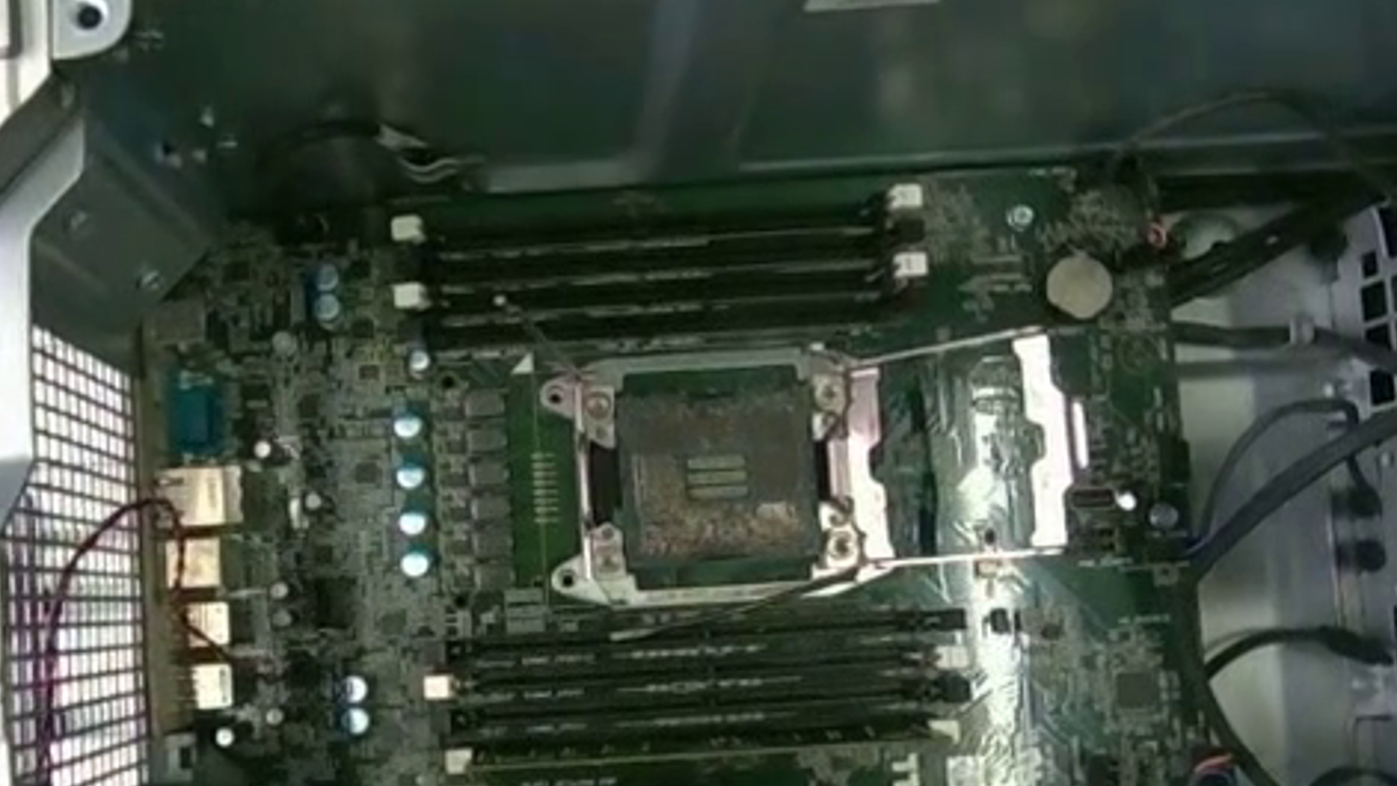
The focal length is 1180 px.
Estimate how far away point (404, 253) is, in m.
0.35
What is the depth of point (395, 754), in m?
0.35
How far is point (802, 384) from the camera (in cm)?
35.8
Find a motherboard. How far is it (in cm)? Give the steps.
Location: (716, 499)
Edges: (176, 693), (1185, 621)
Apparent size = sqrt((1185 - 176)**2 + (693 - 621)**2) = 1012 px
Real size ~ 30.2 cm
Distance = focal length * real size / apparent size = 1180 * 30.2 / 1012 = 35.2 cm
